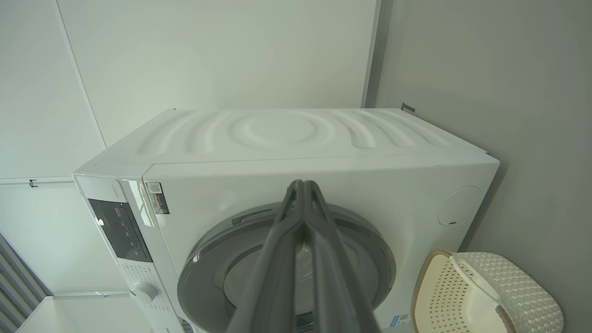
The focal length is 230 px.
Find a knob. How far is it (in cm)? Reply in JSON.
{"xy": [142, 292], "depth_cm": 45.9}
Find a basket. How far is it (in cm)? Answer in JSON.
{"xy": [465, 310], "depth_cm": 51.5}
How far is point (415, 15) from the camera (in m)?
0.699
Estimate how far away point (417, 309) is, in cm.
53.4
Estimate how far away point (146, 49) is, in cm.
79.5
